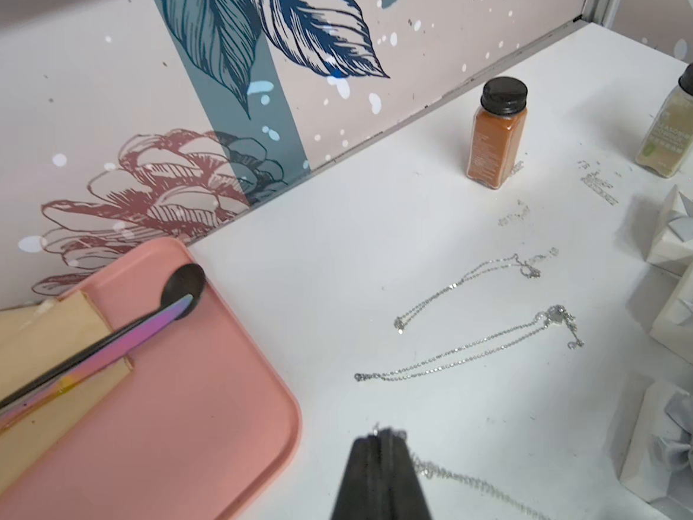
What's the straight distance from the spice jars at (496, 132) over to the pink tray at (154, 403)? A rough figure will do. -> roughly 0.38 metres
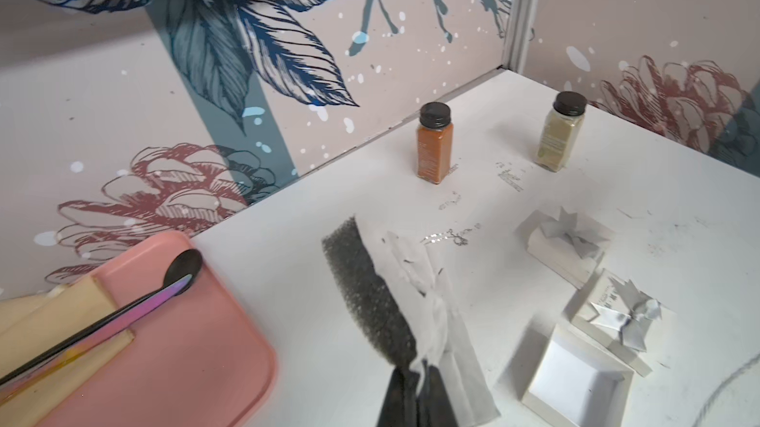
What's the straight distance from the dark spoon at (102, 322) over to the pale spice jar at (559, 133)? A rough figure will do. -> roughly 0.59 metres
